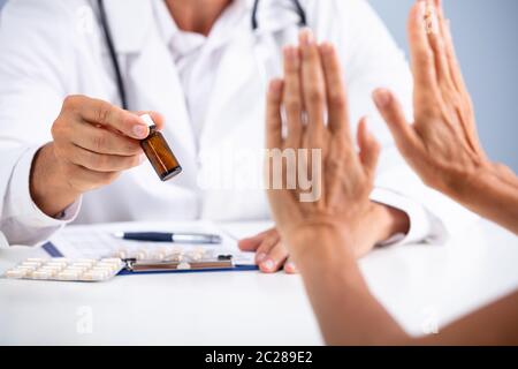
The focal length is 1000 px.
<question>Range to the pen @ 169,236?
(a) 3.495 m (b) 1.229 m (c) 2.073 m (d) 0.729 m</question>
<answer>b</answer>
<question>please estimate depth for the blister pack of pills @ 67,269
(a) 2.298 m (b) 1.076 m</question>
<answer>b</answer>
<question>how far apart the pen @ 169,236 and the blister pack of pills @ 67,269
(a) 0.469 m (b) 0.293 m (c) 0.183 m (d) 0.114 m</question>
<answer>c</answer>
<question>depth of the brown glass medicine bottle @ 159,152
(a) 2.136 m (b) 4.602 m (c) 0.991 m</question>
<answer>c</answer>
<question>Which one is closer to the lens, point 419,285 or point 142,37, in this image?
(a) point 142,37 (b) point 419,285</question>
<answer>b</answer>
